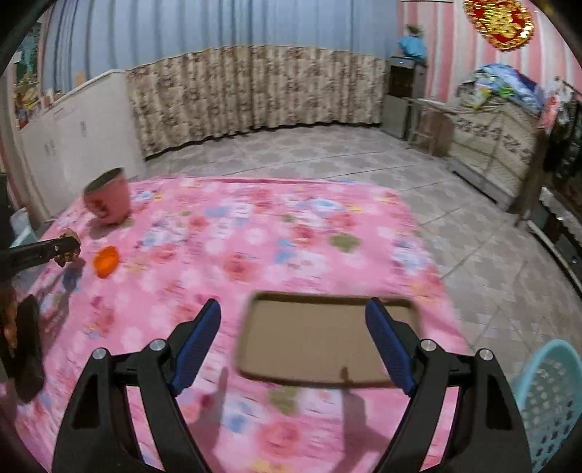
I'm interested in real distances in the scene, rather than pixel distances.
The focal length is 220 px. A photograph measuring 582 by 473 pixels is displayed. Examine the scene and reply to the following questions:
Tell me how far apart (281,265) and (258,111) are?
225.9 cm

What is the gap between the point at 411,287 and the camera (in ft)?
0.641

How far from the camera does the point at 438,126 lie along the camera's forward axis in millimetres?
1844

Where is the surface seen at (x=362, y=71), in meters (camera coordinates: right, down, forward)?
(0.822, -1.960, 1.987)

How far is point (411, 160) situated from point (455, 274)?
134.9 centimetres

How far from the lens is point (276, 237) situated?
9.95 inches

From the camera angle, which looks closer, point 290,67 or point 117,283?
point 117,283

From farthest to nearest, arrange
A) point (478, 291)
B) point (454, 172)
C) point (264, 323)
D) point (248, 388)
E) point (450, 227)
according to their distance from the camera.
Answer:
point (454, 172), point (450, 227), point (478, 291), point (264, 323), point (248, 388)

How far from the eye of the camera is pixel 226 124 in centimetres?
197.1

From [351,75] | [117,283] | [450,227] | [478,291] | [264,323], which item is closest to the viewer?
[264,323]

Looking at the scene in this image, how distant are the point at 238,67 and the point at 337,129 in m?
1.290

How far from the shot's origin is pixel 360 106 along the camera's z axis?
2.316 metres

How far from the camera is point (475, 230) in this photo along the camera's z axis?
1.027 m

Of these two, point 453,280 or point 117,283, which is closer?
point 117,283

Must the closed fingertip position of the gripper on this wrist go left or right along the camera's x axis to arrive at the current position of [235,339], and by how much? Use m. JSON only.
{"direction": "left", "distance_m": 0.047}

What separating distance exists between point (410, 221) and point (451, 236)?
0.989 metres

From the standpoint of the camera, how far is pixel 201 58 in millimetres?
1404

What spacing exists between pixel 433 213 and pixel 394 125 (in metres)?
1.675

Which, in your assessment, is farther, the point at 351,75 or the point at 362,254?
the point at 351,75

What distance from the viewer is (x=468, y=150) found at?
1.368 meters

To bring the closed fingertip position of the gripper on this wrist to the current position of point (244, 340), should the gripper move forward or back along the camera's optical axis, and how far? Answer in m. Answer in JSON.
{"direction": "forward", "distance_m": 0.033}

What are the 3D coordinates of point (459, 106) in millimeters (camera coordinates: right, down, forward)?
(1471, -1157, 1287)

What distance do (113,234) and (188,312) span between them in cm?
20.4

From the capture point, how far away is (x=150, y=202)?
314 millimetres

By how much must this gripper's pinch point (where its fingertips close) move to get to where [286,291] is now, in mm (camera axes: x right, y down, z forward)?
(-7, 11, 72)

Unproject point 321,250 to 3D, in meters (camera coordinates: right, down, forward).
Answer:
(0.031, 0.013, 0.236)

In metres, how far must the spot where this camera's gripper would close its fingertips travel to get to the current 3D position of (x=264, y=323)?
0.061
